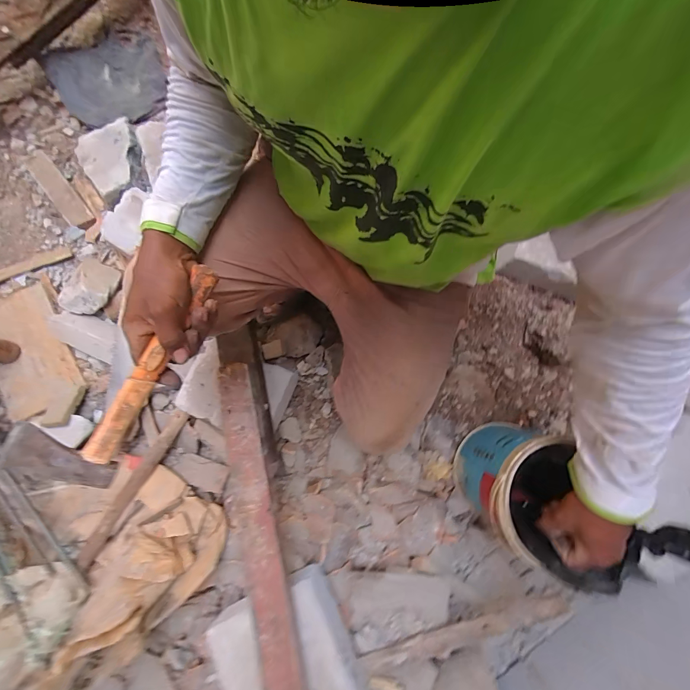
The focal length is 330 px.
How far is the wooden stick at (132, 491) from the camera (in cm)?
69.2
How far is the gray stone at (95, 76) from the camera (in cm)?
102.9
